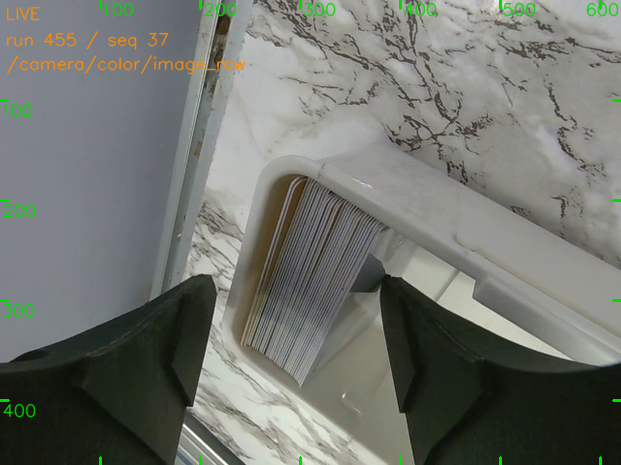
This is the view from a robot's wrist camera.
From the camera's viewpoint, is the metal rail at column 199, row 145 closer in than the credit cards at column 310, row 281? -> no
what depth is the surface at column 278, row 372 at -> 6.0 inches
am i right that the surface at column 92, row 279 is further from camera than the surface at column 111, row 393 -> yes
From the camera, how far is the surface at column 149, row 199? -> 10.6 inches
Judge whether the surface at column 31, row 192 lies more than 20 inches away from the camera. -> no
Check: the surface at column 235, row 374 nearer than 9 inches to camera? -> no
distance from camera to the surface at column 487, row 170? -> 5.5 inches
